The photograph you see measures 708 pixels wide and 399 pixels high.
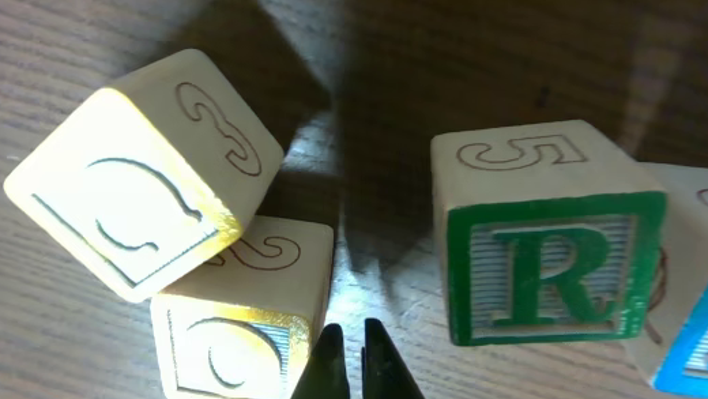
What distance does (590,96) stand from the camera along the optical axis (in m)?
0.084

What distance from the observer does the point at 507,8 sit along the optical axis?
3.09 inches

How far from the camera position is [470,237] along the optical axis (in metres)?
0.065

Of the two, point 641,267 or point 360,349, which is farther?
point 360,349

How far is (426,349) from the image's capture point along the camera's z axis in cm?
11.8

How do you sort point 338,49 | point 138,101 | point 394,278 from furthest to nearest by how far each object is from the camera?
point 394,278
point 338,49
point 138,101

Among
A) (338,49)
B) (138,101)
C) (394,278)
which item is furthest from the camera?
(394,278)

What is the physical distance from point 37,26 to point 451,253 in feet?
0.301

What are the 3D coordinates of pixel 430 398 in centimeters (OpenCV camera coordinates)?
(2.2, 5.7, 12.6)

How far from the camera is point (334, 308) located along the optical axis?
4.48 inches

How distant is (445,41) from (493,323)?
5.0cm

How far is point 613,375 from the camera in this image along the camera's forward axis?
0.381ft

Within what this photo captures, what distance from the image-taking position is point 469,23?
8.0cm

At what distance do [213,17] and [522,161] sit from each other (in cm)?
6.2

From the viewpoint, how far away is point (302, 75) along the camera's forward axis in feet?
0.285

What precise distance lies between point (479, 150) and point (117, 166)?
0.195 feet

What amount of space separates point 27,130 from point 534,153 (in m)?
0.107

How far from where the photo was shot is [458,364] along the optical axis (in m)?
0.119

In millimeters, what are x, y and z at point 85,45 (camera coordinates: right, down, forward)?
(-55, -31, 87)

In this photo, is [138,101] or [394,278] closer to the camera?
[138,101]

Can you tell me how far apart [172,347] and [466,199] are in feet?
0.202

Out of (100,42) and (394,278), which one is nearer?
(100,42)

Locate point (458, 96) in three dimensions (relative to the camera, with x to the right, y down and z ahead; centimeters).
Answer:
(2.0, -2.0, 8.6)
